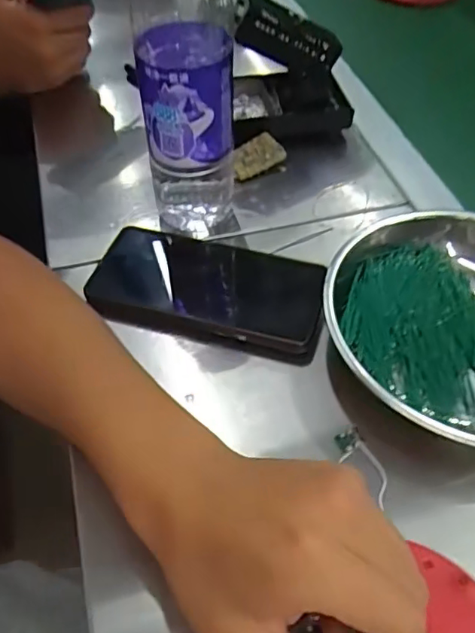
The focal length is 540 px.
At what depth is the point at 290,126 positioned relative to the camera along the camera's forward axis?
513 mm

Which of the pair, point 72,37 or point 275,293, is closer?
point 275,293

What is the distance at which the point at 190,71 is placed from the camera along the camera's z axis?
1.105 feet

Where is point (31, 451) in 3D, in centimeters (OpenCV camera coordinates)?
(-39.1, 25.9, 100.3)

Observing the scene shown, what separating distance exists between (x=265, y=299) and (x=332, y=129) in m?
0.226

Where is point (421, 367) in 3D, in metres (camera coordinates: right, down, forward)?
(0.118, 0.034, 0.350)

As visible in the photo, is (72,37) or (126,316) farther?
(72,37)

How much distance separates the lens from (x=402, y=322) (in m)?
0.366

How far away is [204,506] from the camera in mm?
220

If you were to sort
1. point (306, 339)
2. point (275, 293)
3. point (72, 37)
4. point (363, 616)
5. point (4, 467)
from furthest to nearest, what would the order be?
point (4, 467) → point (72, 37) → point (275, 293) → point (306, 339) → point (363, 616)

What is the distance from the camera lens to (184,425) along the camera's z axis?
268 mm

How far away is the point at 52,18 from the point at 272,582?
1.780 feet

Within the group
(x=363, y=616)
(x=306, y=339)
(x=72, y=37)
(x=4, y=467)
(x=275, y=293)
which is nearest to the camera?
(x=363, y=616)

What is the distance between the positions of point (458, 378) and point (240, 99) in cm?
33.3

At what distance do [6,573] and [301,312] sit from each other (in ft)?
1.039

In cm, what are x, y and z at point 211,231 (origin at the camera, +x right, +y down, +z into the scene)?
(-2.2, -6.8, 44.3)

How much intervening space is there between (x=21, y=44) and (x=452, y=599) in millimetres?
590

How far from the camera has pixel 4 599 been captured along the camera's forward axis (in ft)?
1.282

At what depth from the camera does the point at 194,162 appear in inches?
15.26

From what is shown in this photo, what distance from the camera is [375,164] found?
1.781 ft

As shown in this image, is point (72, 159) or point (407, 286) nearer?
point (407, 286)

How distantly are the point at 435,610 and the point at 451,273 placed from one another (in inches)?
8.97

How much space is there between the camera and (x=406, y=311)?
0.373 metres
